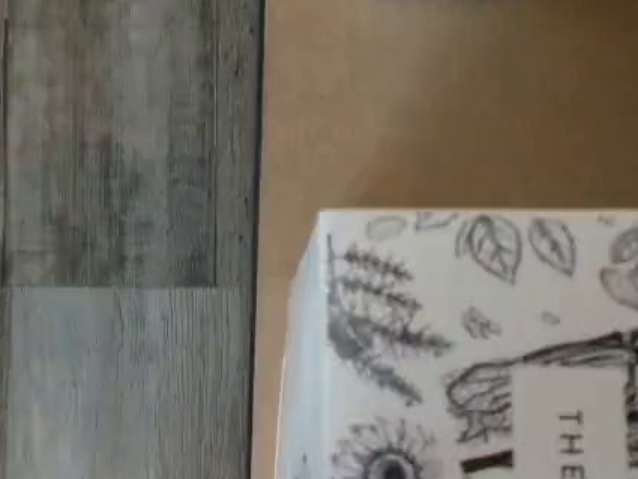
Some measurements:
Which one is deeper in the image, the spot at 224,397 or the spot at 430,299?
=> The spot at 224,397 sits farther back.
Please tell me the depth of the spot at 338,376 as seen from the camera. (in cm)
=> Approximately 12.0 cm.
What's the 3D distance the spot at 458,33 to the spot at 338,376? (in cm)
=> About 21.8 cm.
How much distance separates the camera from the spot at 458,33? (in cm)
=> Looks like 31.4 cm.
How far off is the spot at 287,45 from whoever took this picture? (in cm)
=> It's about 31.1 cm away.
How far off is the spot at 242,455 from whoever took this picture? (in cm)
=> Roughly 36.8 cm from the viewpoint.
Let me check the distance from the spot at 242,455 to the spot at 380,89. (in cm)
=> It comes to 15.9 cm.
